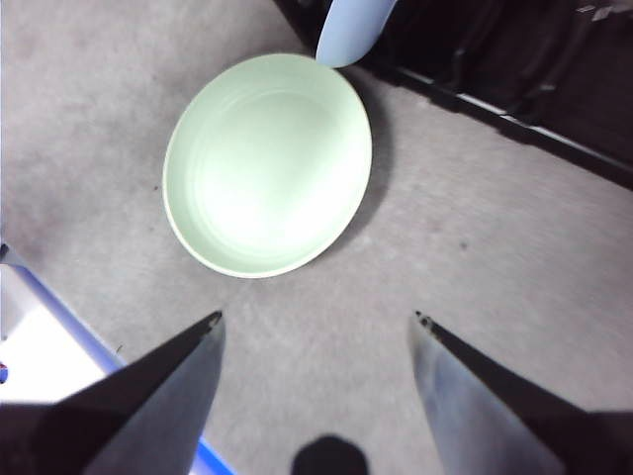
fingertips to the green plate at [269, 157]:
296 mm.
